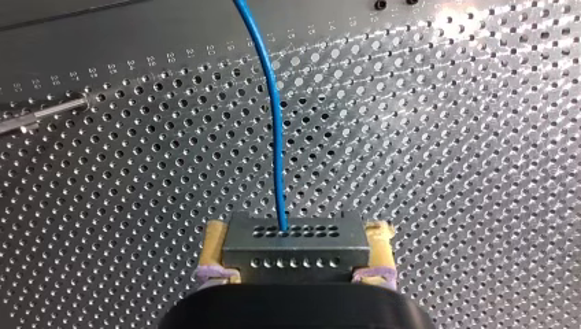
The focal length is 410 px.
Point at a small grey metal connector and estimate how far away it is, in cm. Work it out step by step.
Location: (295, 237)
Endpoints: (219, 247), (367, 247)
Apparent span = 367 - 219 = 148 px
Actual span ≈ 4.0 cm
Distance from the camera = focal length · actual span / apparent span = 410 · 4.0 / 148 = 11.1 cm
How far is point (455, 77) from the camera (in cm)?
41.1
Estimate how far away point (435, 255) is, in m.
0.477
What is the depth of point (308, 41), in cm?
40.1
